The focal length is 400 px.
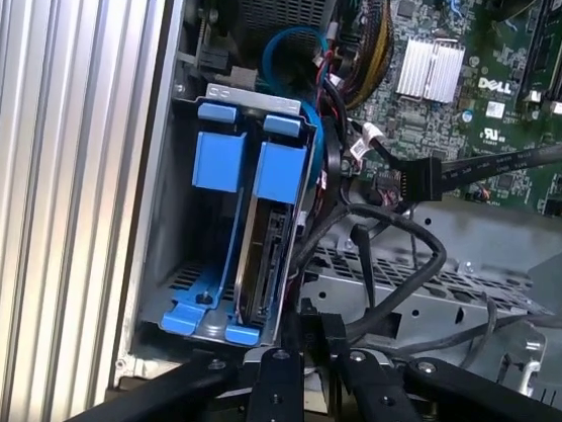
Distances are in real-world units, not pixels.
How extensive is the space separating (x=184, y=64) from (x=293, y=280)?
141 mm

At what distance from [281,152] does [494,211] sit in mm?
236

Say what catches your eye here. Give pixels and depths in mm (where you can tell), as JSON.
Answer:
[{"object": "green motherboard", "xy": [499, 60], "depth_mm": 306}, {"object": "disk", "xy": [260, 263], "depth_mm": 199}, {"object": "black plug", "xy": [413, 175]}, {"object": "small silver heatsink", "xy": [432, 68], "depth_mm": 301}]

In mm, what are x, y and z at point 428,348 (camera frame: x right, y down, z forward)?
(90, 84, 246)

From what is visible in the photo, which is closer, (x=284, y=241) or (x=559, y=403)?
(x=284, y=241)

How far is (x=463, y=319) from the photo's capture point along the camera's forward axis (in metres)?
0.25

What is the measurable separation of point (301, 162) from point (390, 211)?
0.497 ft

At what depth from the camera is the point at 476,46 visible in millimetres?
305

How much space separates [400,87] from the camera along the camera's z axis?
0.30 meters

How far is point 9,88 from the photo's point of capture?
1.093 feet

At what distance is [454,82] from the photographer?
11.89 inches

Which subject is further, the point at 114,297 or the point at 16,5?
the point at 16,5

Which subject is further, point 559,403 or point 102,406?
point 559,403

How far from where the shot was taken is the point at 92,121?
0.34m

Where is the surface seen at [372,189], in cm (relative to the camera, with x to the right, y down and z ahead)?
(7.3, -1.7, 32.1)

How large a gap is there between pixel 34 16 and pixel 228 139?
265 mm

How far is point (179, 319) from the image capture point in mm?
194

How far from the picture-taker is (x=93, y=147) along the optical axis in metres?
0.34
